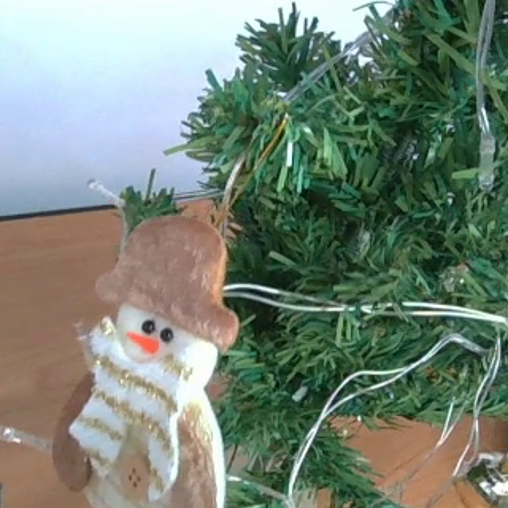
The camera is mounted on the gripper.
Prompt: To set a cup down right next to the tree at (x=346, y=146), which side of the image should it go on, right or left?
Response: Right

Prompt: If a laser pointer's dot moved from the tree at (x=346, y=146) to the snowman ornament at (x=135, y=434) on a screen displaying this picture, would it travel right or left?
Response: Left

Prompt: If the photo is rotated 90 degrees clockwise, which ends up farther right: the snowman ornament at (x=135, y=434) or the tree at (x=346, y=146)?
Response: The tree

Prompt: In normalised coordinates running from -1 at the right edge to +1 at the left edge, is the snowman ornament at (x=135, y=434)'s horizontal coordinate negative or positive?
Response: Positive

